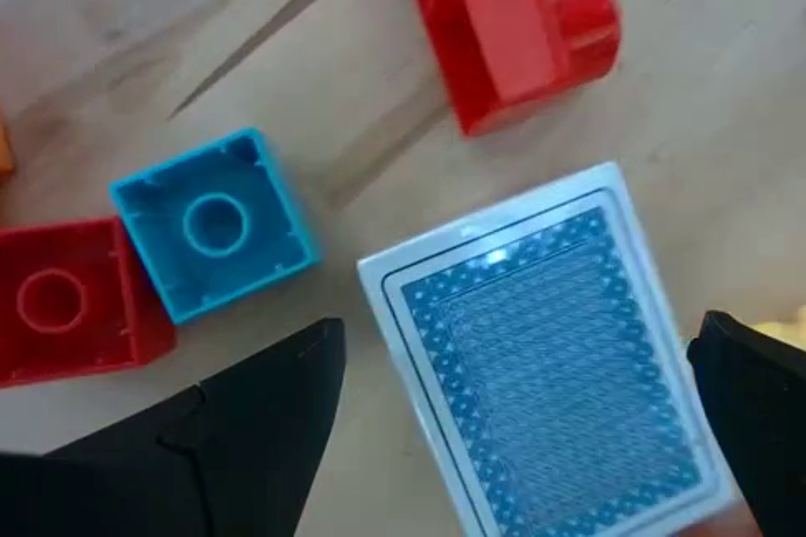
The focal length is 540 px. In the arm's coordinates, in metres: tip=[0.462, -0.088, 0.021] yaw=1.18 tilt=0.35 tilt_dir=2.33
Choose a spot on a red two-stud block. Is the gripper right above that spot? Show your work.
Red two-stud block: at (58, 302)
Spot straight below the gripper: (505, 323)
Offset right in the picture: about -0.095 m
Offset up in the picture: about 0.007 m
Picture right, in the arm's axes = (cos(yaw), sin(yaw)) = (cos(1.18), sin(1.18)) = (0.381, 0.925)
Picture up, in the arm's axes = (-sin(yaw), cos(yaw)) = (-0.925, 0.381)
Move = offset right * picture right + offset up * picture up = -0.095 * (0.381, 0.925) + 0.007 * (-0.925, 0.381) = (-0.043, -0.085) m
New position = tip + move = (0.462, -0.088) + (-0.043, -0.085) = (0.419, -0.173) m
Length of the move = sqrt((-0.043)^2 + (-0.085)^2) = 0.095 m
Lined up (within 0.02 m)? 0.095 >= 0.02, so no
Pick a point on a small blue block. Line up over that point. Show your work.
Small blue block: at (213, 221)
Spot straight below the gripper: (505, 323)
Offset right in the picture: about -0.064 m
Offset up in the picture: about 0.024 m
Picture right, in the arm's axes = (cos(yaw), sin(yaw)) = (cos(1.18), sin(1.18)) = (0.381, 0.925)
Picture up, in the arm's axes = (-sin(yaw), cos(yaw)) = (-0.925, 0.381)
Move = offset right * picture right + offset up * picture up = -0.064 * (0.381, 0.925) + 0.024 * (-0.925, 0.381) = (-0.047, -0.050) m
New position = tip + move = (0.462, -0.088) + (-0.047, -0.050) = (0.415, -0.138) m
Length of the move = sqrt((-0.047)^2 + (-0.050)^2) = 0.069 m
Lined up before moving (within 0.02 m)? 0.069 >= 0.02, so no
